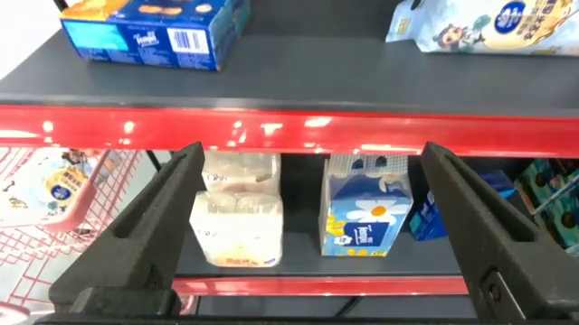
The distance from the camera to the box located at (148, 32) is 29.6 centimeters.
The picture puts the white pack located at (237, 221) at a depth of 51.1 centimeters.
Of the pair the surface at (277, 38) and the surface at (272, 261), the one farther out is the surface at (272, 261).
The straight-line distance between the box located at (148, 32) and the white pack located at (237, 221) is 31.9 centimeters.
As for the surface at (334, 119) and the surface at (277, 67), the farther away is the surface at (277, 67).
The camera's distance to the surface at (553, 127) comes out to 28.5 centimeters.
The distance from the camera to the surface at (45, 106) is 28.3 centimeters.
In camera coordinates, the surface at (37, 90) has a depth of 29.0 centimeters.
